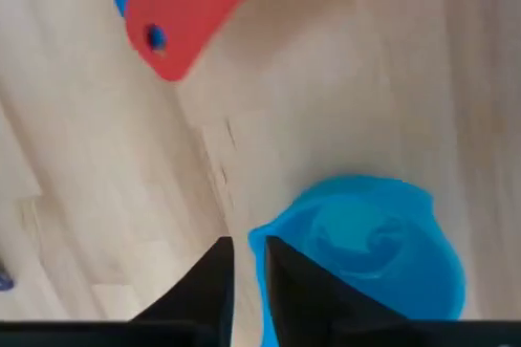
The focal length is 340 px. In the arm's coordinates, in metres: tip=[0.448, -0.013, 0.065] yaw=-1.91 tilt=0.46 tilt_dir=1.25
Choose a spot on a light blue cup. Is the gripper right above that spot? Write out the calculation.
Light blue cup: pixel (369, 252)
Going straight down, the gripper lands at: (297, 186)
Error right in the picture ≈ 0.036 m
Error up in the picture ≈ -0.016 m
Picture right, in the arm's axes = (cos(yaw), sin(yaw)) = (cos(-1.91), sin(-1.91)) = (-0.333, -0.943)
Picture up, in the arm's axes = (-sin(yaw), cos(yaw)) = (0.943, -0.333)
Move = error right × picture right + error up × picture up = 0.036 × (-0.333, -0.943) + (-0.016) × (0.943, -0.333) = (-0.027, -0.029) m
Target = tip + move = (0.448, -0.013) + (-0.027, -0.029) = (0.421, -0.042) m
Distance to move = √((-0.027)² + (-0.029)²) = 0.040 m
Lined up (within 0.02 m)? 0.040 ≥ 0.02, so no
